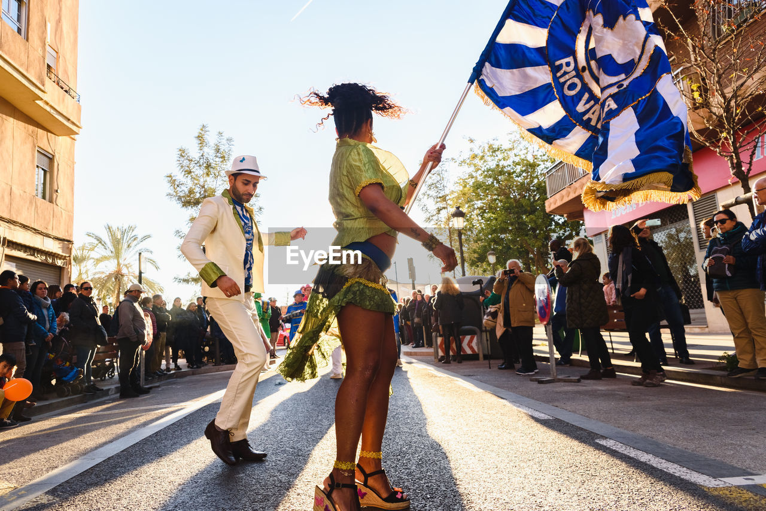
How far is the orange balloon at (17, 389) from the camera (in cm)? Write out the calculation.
Edge pixels: (2, 389), (32, 389)
Actual size ≈ 32.6 cm
Apparent size = 32 - 2 = 30 px
Focal length ≈ 590 px
Distance from the camera = focal length × actual size / apparent size = 590 × 32.6 / 30 = 641.1 cm
